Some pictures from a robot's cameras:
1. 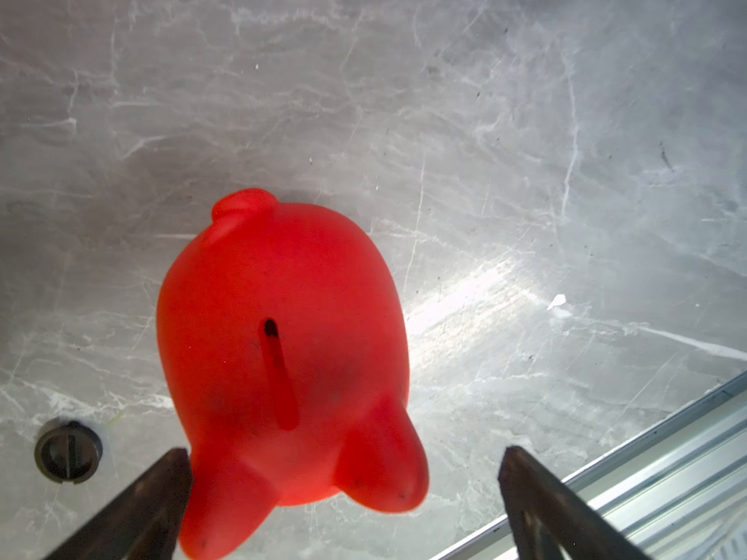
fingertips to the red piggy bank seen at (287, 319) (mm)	45
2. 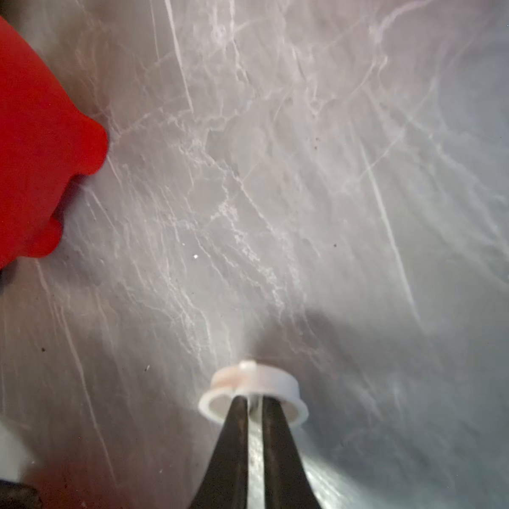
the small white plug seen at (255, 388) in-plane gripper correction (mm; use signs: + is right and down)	-1, -5
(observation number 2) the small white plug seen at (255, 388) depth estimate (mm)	97
